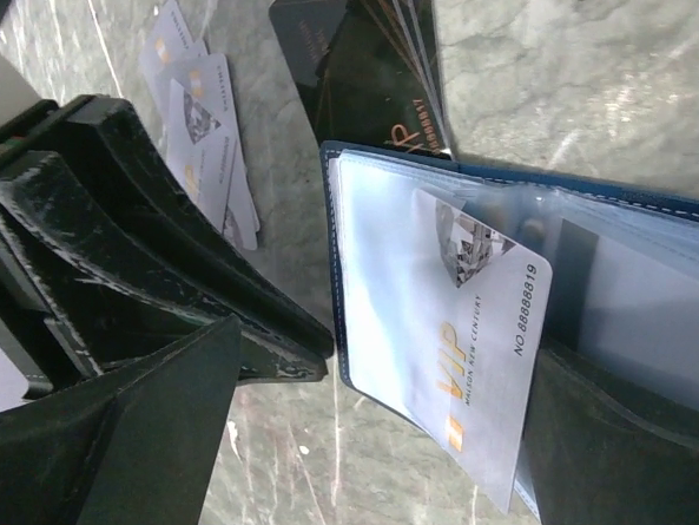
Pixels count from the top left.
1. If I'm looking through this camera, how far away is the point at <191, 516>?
Around 11.7 cm
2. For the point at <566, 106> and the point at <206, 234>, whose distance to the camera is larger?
The point at <206, 234>
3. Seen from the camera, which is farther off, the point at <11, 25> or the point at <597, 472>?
The point at <11, 25>
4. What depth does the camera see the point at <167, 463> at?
Around 10.5 cm
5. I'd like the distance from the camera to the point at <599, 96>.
Around 11.4 cm
